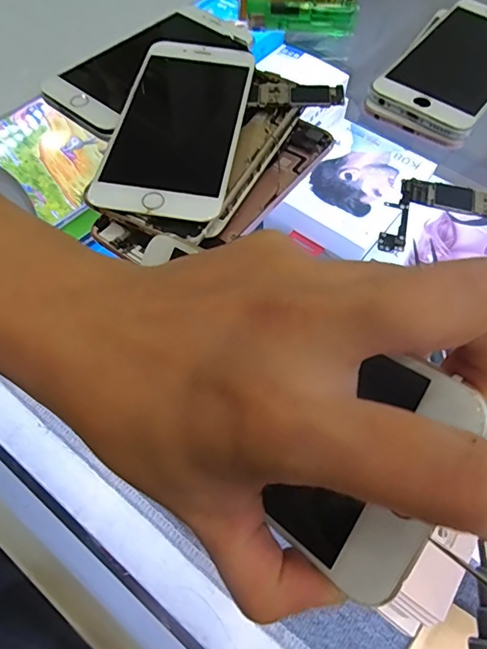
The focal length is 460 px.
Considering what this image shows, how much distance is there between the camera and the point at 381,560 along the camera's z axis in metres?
0.119

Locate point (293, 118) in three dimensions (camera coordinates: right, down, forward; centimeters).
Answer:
(2.9, -11.9, 26.2)

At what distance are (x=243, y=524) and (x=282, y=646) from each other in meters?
0.334

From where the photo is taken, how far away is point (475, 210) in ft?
0.805

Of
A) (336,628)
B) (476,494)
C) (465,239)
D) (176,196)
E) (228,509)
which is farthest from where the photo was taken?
(465,239)

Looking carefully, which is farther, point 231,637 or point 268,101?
point 231,637

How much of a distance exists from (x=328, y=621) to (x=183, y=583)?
0.419 ft

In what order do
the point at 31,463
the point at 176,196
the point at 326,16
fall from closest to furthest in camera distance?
1. the point at 176,196
2. the point at 326,16
3. the point at 31,463

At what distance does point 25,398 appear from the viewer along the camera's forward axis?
47.5cm

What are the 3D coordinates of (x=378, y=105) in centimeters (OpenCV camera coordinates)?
(8.2, -13.3, 27.6)

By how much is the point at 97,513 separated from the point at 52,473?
0.200ft

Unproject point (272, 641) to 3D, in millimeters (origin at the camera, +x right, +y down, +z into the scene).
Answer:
(24, 265, 380)

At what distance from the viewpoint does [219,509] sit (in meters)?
0.119

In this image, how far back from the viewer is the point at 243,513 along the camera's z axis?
0.396 feet

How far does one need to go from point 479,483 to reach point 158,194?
0.186 meters

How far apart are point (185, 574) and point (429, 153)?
0.547m

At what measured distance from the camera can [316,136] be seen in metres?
0.264

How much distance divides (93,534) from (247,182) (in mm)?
350

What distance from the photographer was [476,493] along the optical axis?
79 millimetres

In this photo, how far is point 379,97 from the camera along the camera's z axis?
0.273 meters

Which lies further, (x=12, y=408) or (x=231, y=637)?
(x=12, y=408)

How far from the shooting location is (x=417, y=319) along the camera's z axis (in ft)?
0.302

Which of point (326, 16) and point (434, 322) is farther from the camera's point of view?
point (326, 16)
